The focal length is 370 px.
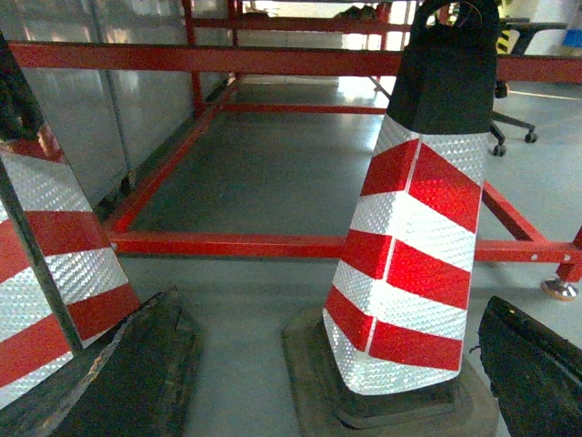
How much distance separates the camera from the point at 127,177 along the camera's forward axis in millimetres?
1271

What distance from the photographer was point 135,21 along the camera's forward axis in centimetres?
124.6

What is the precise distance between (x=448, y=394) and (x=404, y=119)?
1.573 ft

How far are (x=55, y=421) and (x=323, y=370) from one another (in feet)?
2.247

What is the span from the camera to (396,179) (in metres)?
0.463

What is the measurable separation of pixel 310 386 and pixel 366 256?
0.964 feet

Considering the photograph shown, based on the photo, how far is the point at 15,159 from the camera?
1.304 feet

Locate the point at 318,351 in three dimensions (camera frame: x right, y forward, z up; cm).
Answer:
(3.9, 73.0, -24.8)

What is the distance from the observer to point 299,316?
81.5 cm

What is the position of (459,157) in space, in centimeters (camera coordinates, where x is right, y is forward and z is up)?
(19.3, 44.3, 8.4)

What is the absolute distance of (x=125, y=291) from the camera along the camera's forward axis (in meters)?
0.587

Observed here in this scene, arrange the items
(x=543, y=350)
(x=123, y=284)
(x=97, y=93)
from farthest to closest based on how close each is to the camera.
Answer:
(x=97, y=93), (x=123, y=284), (x=543, y=350)

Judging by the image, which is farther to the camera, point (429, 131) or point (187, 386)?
point (187, 386)

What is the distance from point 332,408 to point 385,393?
0.096m

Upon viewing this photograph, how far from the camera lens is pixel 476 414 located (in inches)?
24.87

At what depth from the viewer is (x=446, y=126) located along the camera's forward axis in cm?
42.4

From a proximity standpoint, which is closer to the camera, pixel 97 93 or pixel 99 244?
pixel 99 244

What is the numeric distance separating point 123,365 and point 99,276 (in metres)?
0.518

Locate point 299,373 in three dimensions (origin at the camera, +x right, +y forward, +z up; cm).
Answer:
(0.1, 69.5, -27.8)

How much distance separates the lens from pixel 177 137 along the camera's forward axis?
5.662 ft

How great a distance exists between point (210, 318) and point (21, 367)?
0.410 meters

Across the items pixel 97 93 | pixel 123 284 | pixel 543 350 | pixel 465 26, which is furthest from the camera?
pixel 97 93

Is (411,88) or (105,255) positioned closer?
(411,88)
